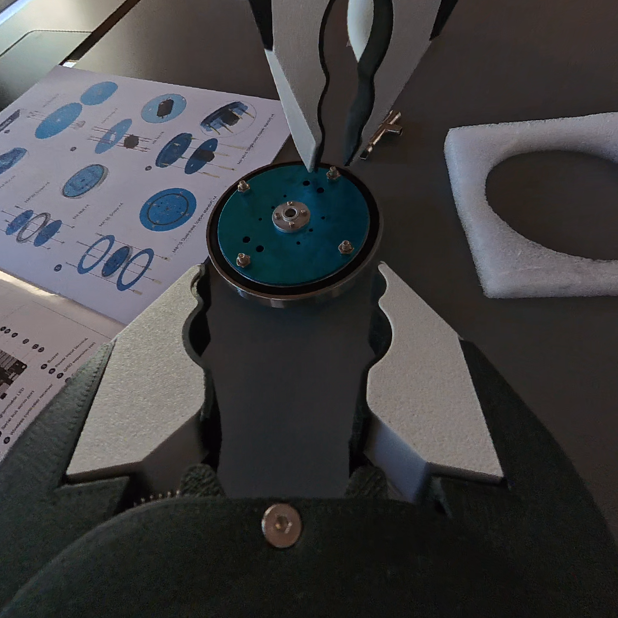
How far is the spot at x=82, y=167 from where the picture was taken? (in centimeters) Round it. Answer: 25 centimeters
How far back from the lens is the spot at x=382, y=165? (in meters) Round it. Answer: 0.22 meters
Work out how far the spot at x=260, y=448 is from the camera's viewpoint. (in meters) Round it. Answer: 0.15 meters
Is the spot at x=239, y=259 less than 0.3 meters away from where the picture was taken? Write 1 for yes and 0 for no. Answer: 1
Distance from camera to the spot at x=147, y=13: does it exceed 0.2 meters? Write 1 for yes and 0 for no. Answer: 1
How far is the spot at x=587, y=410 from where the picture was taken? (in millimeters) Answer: 149 millimeters
